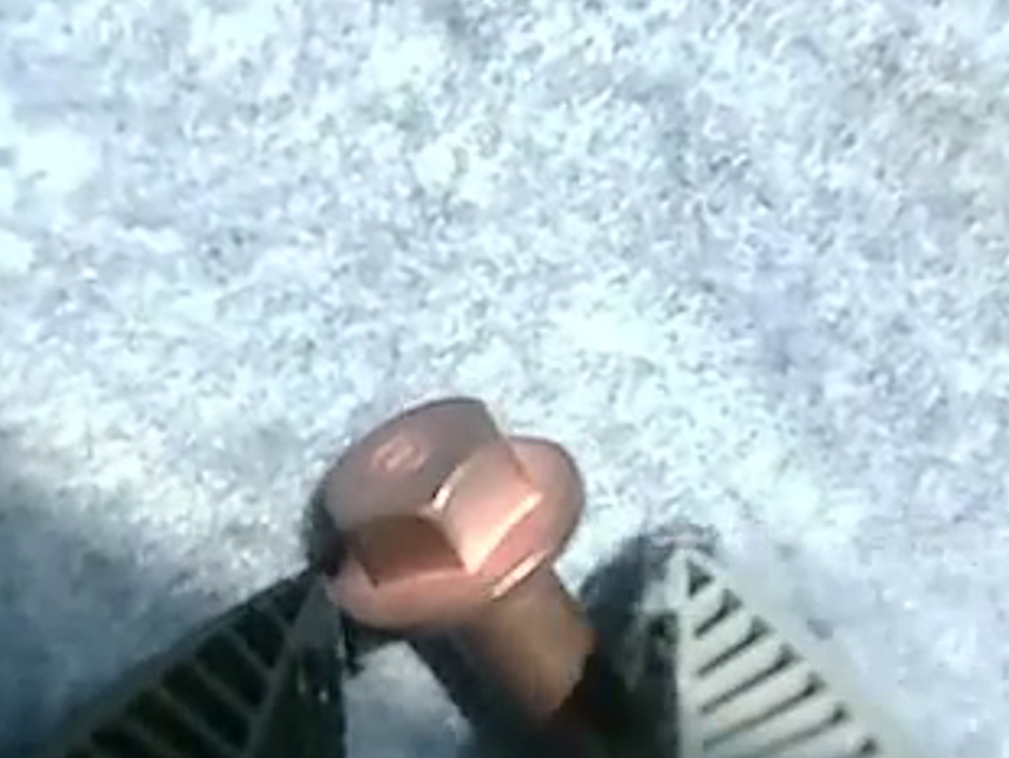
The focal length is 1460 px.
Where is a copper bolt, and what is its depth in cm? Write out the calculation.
Pixel: (450, 509)
Edge pixels: (336, 465), (567, 593)
Size in the image = sqrt((567 - 336)**2 + (593 - 465)**2) = 264 px
Actual size ~ 2.1 cm
Depth = focal length * actual size / size in the image = 1460 * 2.1 / 264 = 11.6 cm
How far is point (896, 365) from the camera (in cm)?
13.3
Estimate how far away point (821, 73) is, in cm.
12.5
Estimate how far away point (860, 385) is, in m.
0.13
